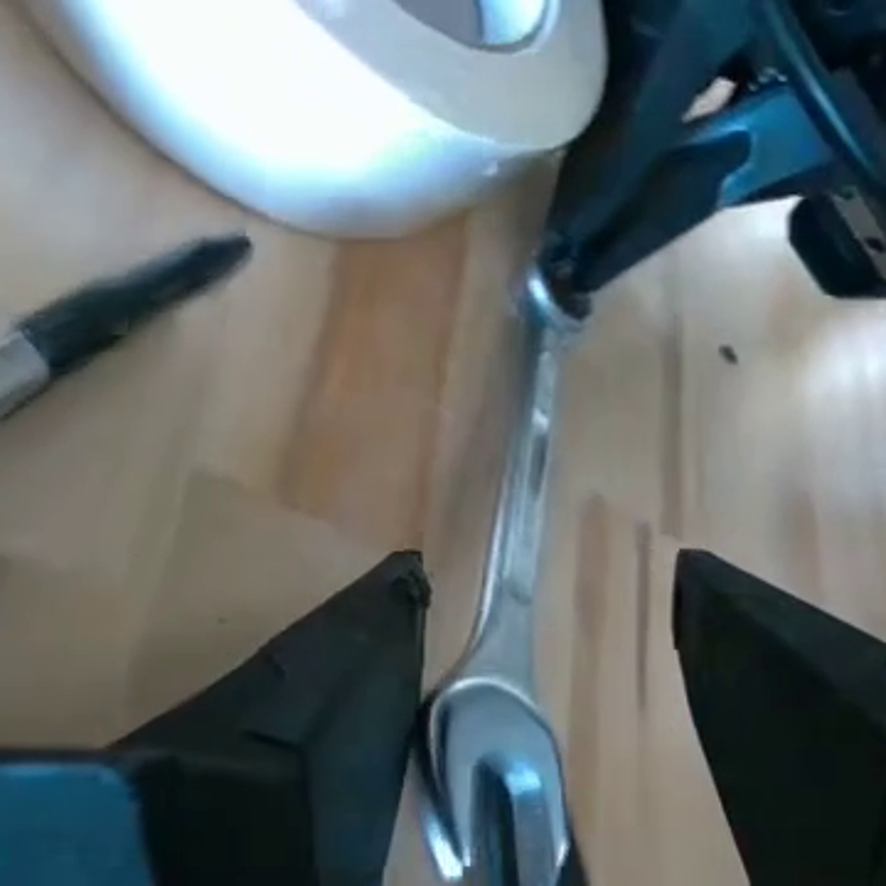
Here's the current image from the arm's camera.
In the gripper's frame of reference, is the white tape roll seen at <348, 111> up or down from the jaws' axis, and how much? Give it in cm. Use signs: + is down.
-6.2
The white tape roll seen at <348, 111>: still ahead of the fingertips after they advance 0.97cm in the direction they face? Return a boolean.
True
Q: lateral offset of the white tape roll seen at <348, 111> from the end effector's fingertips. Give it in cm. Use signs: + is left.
+3.0
